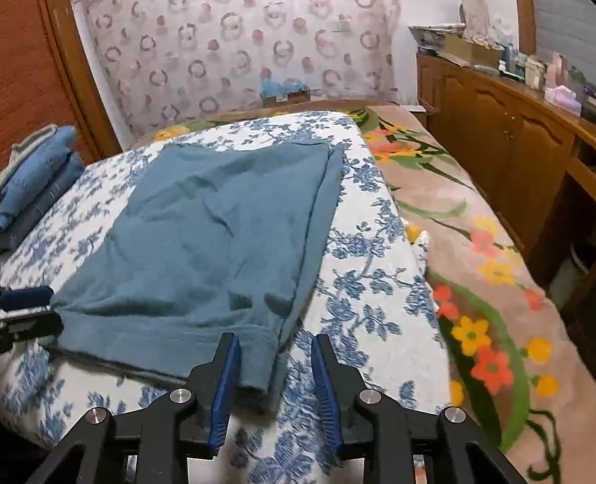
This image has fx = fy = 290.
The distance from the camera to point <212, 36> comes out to 1780 mm.
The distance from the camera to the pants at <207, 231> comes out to 250 mm.
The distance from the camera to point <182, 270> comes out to 213 mm.
